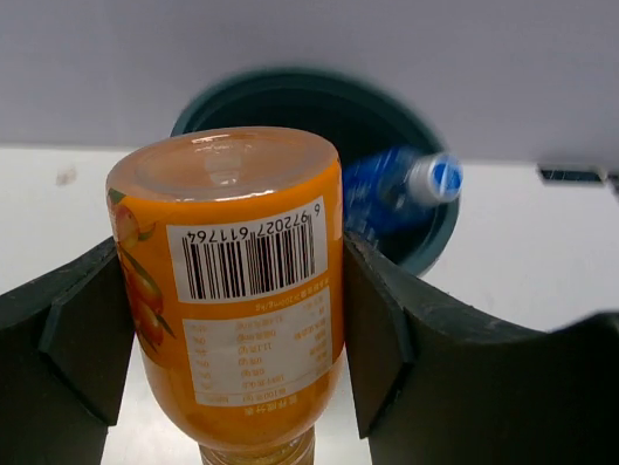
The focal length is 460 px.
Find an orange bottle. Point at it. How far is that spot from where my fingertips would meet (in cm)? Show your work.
Where the fingertips would meet: pixel (241, 240), depth ≈ 14.9 cm
Orange bottle: pixel (226, 216), depth ≈ 9.3 cm
Ahead = object depth − fingertip depth = 9.3 − 14.9 = -5.6 cm
Right of the fingertips ≈ -0.1 cm
Down from the fingertips ≈ -1.1 cm
Total distance = √(ahead² + right² + down²) = √((-5.6)² + (-0.1)² + (-1.1)²) = 5.7 cm
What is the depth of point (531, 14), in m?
0.523
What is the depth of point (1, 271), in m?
0.535
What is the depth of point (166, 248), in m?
0.098
